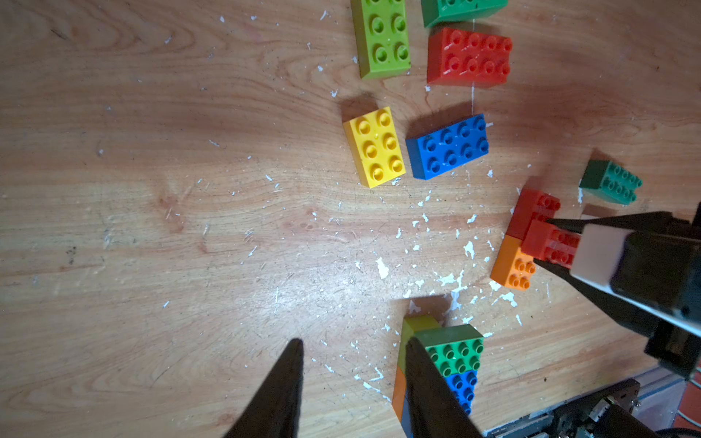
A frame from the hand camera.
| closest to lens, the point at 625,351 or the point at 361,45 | The point at 361,45 |
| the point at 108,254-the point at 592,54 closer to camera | The point at 108,254 |
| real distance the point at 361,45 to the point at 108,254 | 0.212 metres |
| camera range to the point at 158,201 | 0.160 metres |
